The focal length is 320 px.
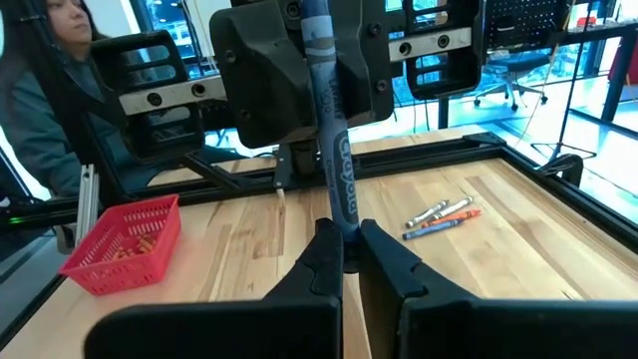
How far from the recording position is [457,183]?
543 mm

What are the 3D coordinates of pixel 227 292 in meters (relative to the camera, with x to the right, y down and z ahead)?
(-0.119, 0.139, 0.393)

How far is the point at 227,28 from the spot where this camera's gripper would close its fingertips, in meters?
0.10

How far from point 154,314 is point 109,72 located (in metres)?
0.15

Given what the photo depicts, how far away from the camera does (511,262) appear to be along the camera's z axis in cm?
37.4

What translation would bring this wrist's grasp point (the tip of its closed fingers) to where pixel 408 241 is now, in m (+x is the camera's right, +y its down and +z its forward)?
(0.100, 0.065, 0.323)

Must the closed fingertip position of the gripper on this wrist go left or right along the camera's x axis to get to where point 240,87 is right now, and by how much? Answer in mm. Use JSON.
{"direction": "left", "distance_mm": 46}

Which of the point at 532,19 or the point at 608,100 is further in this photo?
the point at 608,100

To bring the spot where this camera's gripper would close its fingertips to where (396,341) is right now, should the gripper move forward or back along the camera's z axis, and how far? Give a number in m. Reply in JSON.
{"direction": "back", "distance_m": 0.046}

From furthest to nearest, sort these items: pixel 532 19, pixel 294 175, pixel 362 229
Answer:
pixel 532 19 → pixel 294 175 → pixel 362 229

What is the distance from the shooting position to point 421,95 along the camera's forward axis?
178 mm

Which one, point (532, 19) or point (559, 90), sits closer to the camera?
point (532, 19)

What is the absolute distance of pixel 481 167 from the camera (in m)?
0.58

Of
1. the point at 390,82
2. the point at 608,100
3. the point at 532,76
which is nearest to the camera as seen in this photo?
the point at 390,82

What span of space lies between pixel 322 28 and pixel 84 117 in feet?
1.90

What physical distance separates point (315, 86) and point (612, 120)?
3523 mm

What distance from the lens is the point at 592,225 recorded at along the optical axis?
0.41 metres

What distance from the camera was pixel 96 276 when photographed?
1.301 ft

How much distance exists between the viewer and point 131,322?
34 millimetres

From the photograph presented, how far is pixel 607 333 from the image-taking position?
3.5 cm

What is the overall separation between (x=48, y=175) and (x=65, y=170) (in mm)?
50

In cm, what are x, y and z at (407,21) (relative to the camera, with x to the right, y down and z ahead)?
(4.2, -8.0, 16.3)

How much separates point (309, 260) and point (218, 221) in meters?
0.50

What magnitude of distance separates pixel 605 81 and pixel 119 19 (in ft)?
16.09

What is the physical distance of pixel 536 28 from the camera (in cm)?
190.2

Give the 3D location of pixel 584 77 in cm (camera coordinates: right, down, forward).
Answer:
(279.5, -109.9, 344.8)

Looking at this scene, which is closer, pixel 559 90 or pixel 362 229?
pixel 362 229
